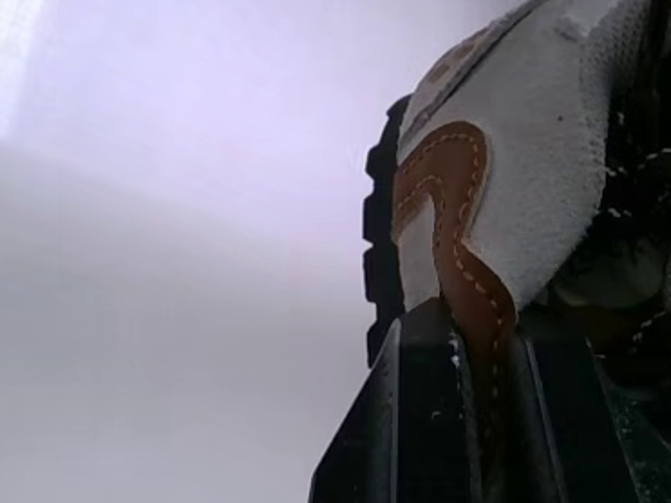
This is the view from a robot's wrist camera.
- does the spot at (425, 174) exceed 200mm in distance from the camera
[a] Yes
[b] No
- b
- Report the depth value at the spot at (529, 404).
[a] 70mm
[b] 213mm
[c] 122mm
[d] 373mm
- a
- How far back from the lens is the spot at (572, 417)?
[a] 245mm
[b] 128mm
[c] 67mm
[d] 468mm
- c
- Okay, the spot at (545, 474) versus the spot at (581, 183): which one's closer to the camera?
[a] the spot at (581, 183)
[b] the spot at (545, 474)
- b
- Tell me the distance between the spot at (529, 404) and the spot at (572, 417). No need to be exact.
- 5mm.
